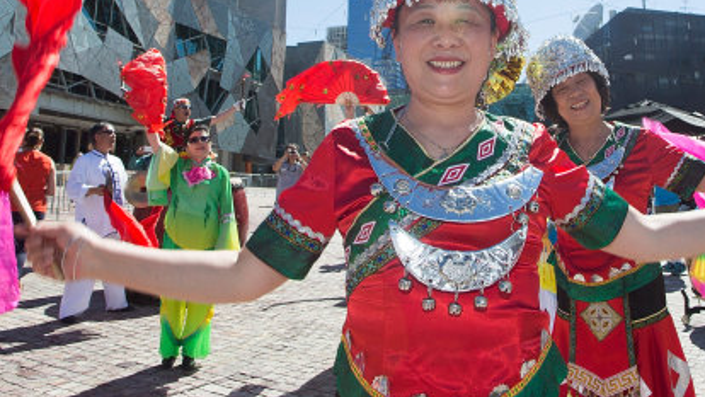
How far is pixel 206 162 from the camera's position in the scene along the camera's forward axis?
6.18 meters

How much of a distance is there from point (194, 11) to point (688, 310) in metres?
43.3

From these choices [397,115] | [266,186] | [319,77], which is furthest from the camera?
[266,186]

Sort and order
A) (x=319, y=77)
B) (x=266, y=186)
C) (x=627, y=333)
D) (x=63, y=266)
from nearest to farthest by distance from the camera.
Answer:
(x=63, y=266), (x=627, y=333), (x=319, y=77), (x=266, y=186)

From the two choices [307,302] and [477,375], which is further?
[307,302]

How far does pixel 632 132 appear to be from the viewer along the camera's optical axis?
2935mm

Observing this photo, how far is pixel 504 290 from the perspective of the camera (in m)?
1.57

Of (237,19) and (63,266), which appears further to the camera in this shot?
(237,19)

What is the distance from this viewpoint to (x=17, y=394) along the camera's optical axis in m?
5.30

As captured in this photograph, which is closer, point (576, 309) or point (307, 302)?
point (576, 309)

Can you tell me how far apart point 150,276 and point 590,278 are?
2.12 m

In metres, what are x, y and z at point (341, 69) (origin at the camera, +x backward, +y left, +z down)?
(-6.58, 0.11, -1.47)

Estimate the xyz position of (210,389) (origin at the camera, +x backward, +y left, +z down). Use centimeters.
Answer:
(-540, 122, 167)

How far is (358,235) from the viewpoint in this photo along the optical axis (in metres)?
1.68

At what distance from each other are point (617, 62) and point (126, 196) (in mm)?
59780

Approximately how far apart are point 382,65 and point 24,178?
6843 millimetres

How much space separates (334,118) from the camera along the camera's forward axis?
46.3 m

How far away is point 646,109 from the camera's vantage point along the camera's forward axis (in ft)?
44.1

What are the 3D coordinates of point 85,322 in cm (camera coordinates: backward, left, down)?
(-788, 331, 155)

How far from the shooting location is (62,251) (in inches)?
60.4

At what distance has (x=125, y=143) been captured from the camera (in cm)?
4506

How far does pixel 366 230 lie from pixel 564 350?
179 cm

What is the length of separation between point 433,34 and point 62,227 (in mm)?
1126
